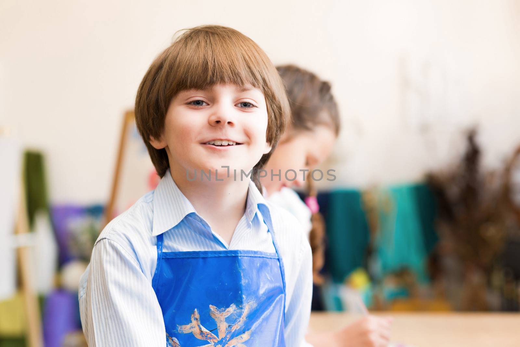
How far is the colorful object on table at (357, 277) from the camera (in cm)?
270.1
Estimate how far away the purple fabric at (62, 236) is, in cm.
291.4
